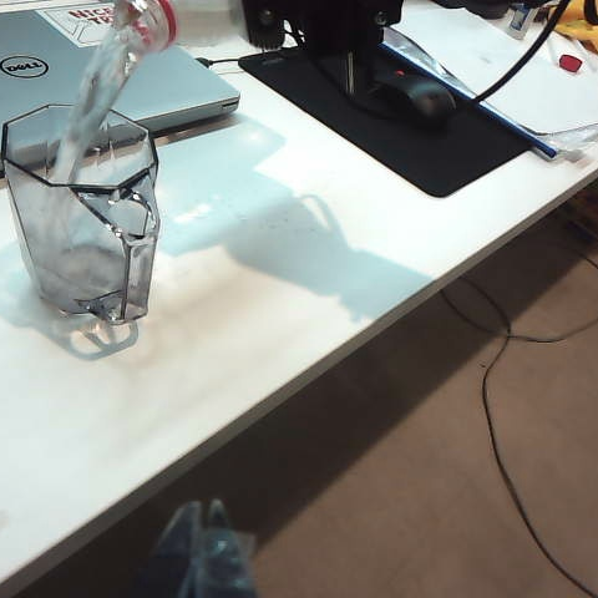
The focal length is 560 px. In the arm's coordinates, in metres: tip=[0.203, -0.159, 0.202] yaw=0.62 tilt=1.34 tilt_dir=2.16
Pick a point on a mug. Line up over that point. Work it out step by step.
Mug: pixel (82, 212)
Spot straight below the gripper: below the image
Offset right in the image: about -0.069 m
Offset up in the image: about 0.192 m
Image right, in the arm's axes = (cos(yaw), sin(yaw)) = (cos(0.62), sin(0.62)) = (0.814, 0.581)
Image up, in the arm's axes = (-sin(yaw), cos(yaw)) = (-0.581, 0.814)
Move = offset right * image right + offset up * image up = -0.069 * (0.814, 0.581) + 0.192 * (-0.581, 0.814) = (-0.168, 0.116) m
Goal = tip + move = (0.203, -0.159) + (-0.168, 0.116) = (0.035, -0.043) m
Distance to move = sqrt((-0.168)^2 + 0.116^2) = 0.204 m
Lined up before the move (within 0.02 m)? 0.204 >= 0.02, so no
